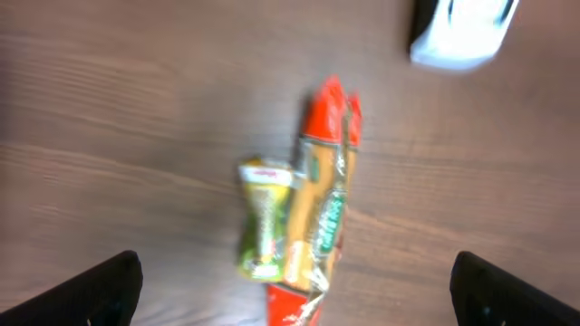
Prompt: Looking across the image horizontally, which side of the green packet located at column 264, row 217 are the gripper fingers on?
Response: right

Prompt: Do the gripper's fingertips sit more than 0.15 m away from the spaghetti pack located at column 323, row 196, measured in a straight line?
Response: yes

